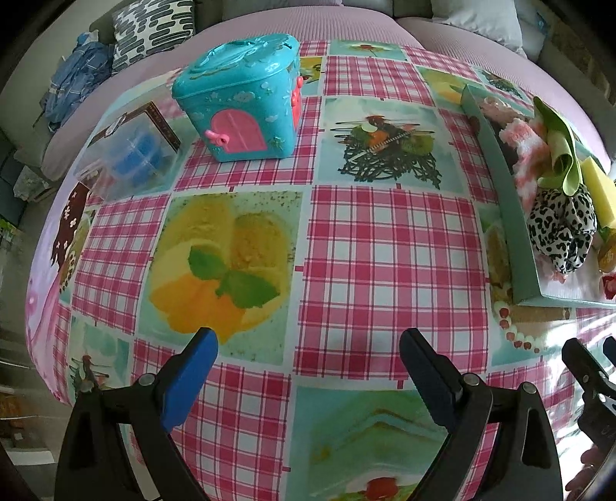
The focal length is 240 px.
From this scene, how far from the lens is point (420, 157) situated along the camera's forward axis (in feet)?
0.526

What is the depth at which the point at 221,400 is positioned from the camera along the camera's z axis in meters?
0.120

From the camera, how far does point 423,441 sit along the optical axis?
0.100 m

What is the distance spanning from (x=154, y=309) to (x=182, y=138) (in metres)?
0.180

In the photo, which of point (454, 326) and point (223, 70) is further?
point (454, 326)

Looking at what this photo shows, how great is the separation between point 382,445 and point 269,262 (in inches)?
5.19

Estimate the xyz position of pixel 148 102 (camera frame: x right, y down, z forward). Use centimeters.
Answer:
(-14.8, -15.1, 14.2)

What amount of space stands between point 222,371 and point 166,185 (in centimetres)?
16.8

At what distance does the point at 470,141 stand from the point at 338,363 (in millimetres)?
226

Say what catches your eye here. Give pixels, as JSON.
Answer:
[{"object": "clear plastic box", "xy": [131, 154]}]

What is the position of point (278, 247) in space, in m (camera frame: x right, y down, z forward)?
(-0.018, -0.011, 0.148)

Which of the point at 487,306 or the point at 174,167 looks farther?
the point at 174,167

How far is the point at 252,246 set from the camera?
15.1cm

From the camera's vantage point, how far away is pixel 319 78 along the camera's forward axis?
212mm

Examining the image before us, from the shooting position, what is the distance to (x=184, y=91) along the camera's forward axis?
0.099 m

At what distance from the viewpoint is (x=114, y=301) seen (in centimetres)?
14.9

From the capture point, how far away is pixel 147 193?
0.183 m

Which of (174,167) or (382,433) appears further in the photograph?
(174,167)
